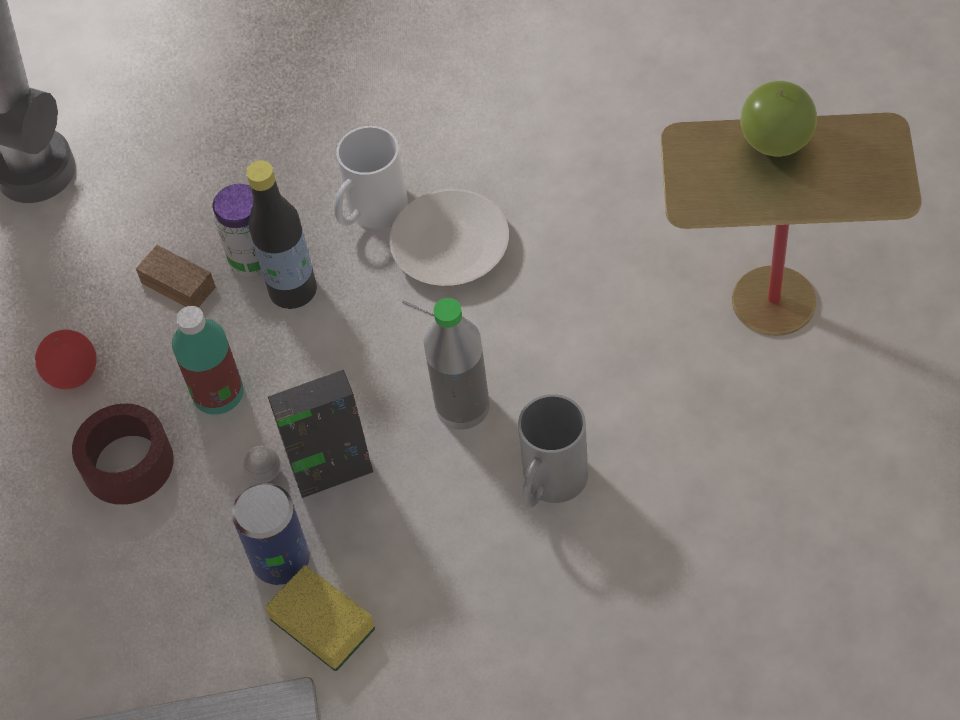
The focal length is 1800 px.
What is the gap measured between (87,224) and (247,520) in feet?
1.887

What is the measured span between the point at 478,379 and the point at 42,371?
522 millimetres

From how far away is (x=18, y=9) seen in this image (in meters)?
2.504

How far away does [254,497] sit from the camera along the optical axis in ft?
6.290

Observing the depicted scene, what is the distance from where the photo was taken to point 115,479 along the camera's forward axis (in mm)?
2028

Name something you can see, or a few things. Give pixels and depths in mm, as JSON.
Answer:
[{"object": "block", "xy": [175, 277], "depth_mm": 2195}]

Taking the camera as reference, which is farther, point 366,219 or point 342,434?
point 366,219

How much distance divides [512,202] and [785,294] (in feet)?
1.191

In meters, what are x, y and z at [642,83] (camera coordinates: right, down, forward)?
(0.212, -0.360, 2.348)

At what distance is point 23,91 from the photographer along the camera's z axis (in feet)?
7.220

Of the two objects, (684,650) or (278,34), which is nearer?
(684,650)

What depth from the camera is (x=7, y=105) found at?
2.196m

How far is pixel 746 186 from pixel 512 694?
595 mm

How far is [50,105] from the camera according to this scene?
7.360 feet

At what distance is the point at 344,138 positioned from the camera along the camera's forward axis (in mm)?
2194

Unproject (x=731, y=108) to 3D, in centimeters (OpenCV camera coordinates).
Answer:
(32.3, -32.3, 231.4)

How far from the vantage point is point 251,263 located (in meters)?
2.197
